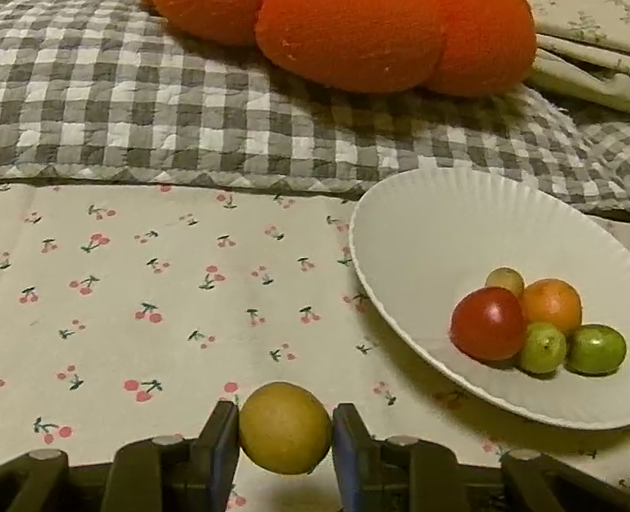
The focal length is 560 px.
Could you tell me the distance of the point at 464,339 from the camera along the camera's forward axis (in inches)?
10.60

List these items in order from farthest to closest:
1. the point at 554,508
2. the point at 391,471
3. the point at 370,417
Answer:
1. the point at 370,417
2. the point at 391,471
3. the point at 554,508

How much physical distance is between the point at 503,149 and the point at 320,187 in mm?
165

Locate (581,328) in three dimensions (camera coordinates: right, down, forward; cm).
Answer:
(14.7, 3.8, 28.1)

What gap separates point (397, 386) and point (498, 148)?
0.242 m

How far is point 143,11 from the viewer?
45.4cm

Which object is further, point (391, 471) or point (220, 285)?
point (220, 285)

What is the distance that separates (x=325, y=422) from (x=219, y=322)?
0.475ft

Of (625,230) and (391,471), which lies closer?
(391,471)

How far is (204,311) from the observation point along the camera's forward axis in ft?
0.935

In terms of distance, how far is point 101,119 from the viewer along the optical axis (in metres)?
0.345

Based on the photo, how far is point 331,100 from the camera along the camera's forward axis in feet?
1.331

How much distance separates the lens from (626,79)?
55.0 cm

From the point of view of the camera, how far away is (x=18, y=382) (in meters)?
0.231

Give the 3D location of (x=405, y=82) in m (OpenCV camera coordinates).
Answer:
(0.065, -0.123, 0.381)

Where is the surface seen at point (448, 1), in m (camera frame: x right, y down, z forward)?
(0.099, -0.187, 0.375)

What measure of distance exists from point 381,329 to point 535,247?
14.2 cm

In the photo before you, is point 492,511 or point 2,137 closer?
point 492,511

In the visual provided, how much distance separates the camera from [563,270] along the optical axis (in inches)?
14.08

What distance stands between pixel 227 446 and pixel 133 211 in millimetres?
243

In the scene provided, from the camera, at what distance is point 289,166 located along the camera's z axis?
374 millimetres

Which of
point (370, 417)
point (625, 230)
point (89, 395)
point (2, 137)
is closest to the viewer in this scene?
point (89, 395)

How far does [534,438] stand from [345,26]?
0.893 feet
